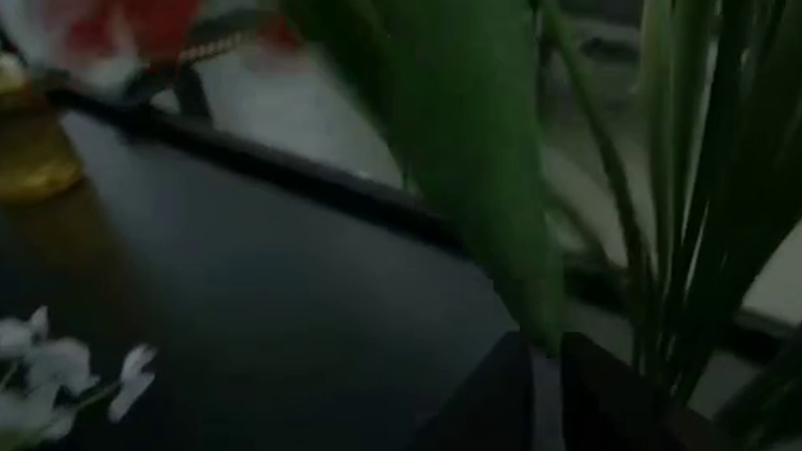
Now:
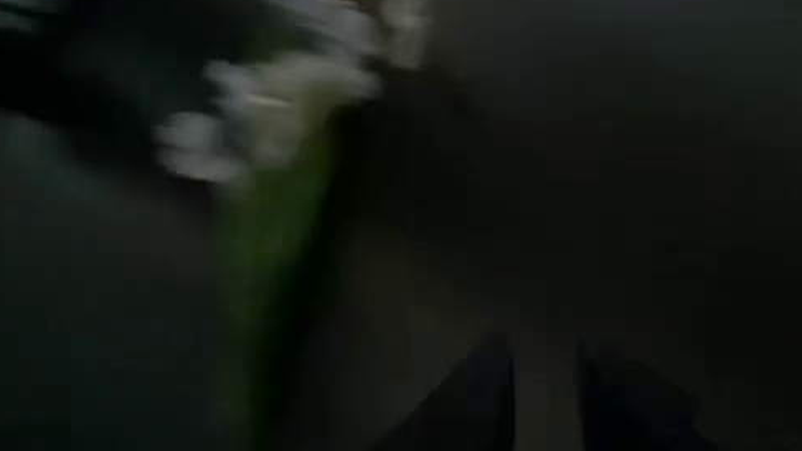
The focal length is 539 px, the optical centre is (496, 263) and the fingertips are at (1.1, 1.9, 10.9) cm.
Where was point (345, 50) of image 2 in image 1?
[47, 389]
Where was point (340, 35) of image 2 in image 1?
[47, 373]
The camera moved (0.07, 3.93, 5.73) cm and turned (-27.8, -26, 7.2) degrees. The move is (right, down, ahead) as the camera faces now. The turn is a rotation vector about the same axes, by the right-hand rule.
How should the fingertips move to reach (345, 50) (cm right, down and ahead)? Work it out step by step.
Match in image 1: (47, 389)
Lens distortion: small
With the camera's turn undone = (47, 389) rotated by (27.8, 26, -7.2) degrees = (367, 151)
Parallax in y = 151 - 50 = 101 px
Pixels from centre = 151 - 263 = -112 px
Depth = (focal length · move down - pixels from centre · move ahead) / parallax = (539 · 3.93 - (-112) · 5.73) / 101 = (2118.27 - (-641.76)) / 101 = 2760.03 / 101 = 27.3 cm
Right of the camera = (x - centre x) · depth / focal length = (345 - 496) · 27.3 / 539 = -7.6 cm
Down from the camera = (y - centre y) · depth / focal length = (50 - 263) · 27.3 / 539 = -10.8 cm
From the fingertips = (right, down, depth) - fingertips = (-7.6, -10.8, 27.3) - (1.1, 1.9, 10.9) = (-8.7, -12.7, 16.4) cm
Between the fingers? no
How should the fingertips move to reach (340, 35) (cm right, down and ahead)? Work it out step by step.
Match in image 1: (47, 373)
Lens distortion: small
With the camera's turn undone = (47, 373) rotated by (27.8, 26, -7.2) degrees = (363, 138)
Parallax in y = 138 - 35 = 103 px
Pixels from centre = 138 - 263 = -125 px
Depth = (focal length · move down - pixels from centre · move ahead) / parallax = (539 · 3.93 - (-125) · 5.73) / 103 = (2118.27 - (-716.25)) / 103 = 2834.52 / 103 = 27.5 cm
Right of the camera ≈ -8.1 cm
Down from the camera ≈ -11.8 cm
From the fingertips = (right, down, depth) - fingertips = (-8.1, -11.8, 27.5) - (1.1, 1.9, 10.9) = (-9.2, -13.7, 16.6) cm
Between the fingers? no
